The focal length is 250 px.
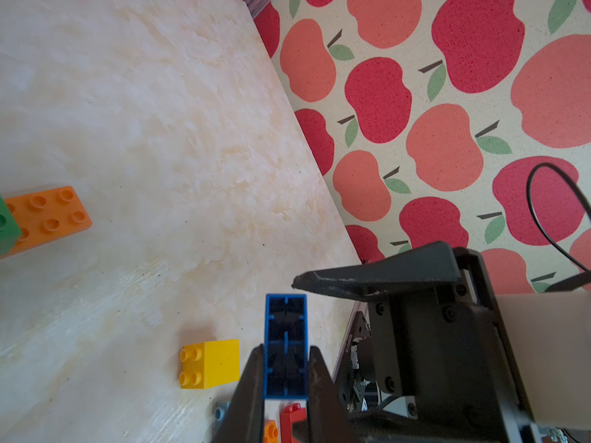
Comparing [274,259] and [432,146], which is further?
[432,146]

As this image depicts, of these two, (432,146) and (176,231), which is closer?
(176,231)

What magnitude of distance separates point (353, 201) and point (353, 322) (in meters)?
0.316

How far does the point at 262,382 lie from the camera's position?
0.245ft

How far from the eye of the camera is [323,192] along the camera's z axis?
61.8 cm

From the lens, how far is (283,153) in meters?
0.509

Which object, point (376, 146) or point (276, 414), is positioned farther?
point (376, 146)

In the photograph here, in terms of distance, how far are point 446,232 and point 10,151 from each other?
74.8 cm

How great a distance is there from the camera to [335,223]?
617 mm

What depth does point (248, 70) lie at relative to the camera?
499mm

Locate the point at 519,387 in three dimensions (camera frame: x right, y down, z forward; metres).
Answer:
(0.097, 0.068, 0.114)

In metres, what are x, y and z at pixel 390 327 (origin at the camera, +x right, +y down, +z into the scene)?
(0.054, 0.057, 0.146)

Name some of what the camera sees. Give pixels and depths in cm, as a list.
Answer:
- brick (286,329): 9.8 cm

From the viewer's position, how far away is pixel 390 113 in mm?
606

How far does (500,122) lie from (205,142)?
0.591m

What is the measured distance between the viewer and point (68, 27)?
0.730 ft

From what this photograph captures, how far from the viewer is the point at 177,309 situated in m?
0.226

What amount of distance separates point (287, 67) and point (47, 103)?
600 millimetres
